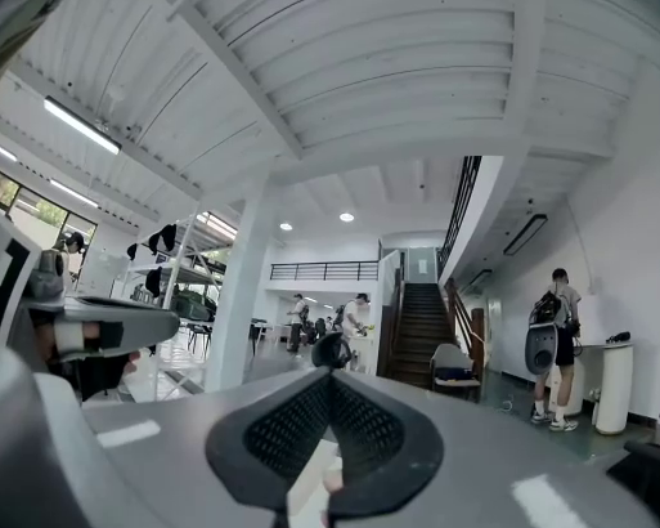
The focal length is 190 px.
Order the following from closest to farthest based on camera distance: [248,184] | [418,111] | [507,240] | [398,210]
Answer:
[418,111] → [248,184] → [507,240] → [398,210]

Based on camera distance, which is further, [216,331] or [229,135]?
[229,135]

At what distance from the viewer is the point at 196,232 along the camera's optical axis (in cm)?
175.1

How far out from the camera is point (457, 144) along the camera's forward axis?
129.0 cm

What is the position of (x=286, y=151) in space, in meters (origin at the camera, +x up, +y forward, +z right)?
(1.106, 1.743, -0.431)

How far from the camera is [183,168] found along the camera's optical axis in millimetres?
2213

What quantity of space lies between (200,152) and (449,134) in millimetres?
2681

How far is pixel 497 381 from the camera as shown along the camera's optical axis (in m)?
2.634

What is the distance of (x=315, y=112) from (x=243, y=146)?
3.062 feet

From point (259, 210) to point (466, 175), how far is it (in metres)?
3.307

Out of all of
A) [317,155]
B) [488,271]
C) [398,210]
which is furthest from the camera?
[398,210]

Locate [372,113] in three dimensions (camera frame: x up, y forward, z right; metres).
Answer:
(1.313, 1.441, 0.361)

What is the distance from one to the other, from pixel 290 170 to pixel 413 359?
3.420m

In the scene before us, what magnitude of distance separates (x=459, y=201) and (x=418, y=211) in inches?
96.54

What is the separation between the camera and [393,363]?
3030 mm

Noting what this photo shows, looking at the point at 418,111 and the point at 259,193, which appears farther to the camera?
the point at 259,193

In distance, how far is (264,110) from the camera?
52.94 inches

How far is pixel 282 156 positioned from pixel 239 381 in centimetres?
231.7

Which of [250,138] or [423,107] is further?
[250,138]

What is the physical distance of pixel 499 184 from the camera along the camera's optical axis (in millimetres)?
1544

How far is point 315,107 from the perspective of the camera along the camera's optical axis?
1449 mm

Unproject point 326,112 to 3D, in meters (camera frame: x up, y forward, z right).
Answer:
(1.350, 1.492, -0.041)

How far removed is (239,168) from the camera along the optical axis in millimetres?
2239
